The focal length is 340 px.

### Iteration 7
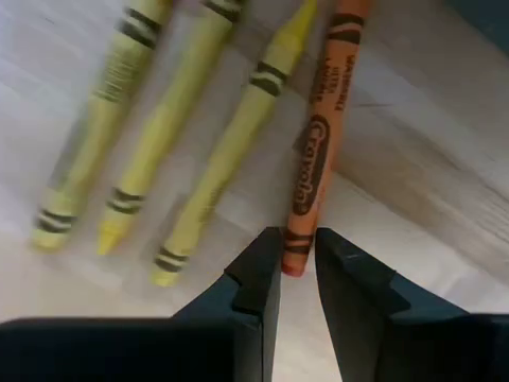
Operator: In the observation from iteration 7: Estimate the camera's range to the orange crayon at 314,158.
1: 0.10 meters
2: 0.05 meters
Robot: 1

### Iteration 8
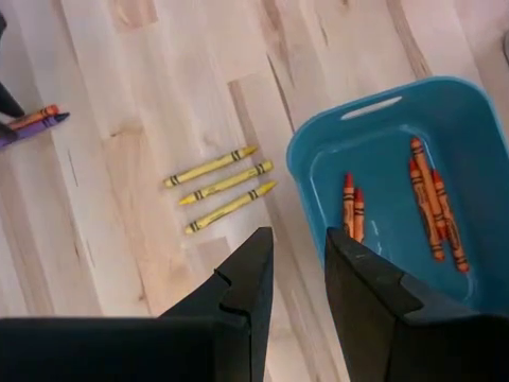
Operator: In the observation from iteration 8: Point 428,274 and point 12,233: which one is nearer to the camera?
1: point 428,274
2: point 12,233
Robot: 1
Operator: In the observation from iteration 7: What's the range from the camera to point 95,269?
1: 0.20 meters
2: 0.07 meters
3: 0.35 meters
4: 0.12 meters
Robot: 4
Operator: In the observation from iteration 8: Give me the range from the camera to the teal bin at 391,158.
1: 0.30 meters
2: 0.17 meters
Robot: 1
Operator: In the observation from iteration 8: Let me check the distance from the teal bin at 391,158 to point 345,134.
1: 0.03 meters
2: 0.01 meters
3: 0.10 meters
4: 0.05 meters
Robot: 4
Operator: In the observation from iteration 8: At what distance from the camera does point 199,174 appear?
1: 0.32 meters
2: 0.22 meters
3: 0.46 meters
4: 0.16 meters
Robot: 1
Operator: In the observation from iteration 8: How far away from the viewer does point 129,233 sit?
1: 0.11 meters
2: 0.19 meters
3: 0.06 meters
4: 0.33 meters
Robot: 4
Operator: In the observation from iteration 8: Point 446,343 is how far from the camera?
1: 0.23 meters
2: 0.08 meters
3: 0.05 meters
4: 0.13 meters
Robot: 3
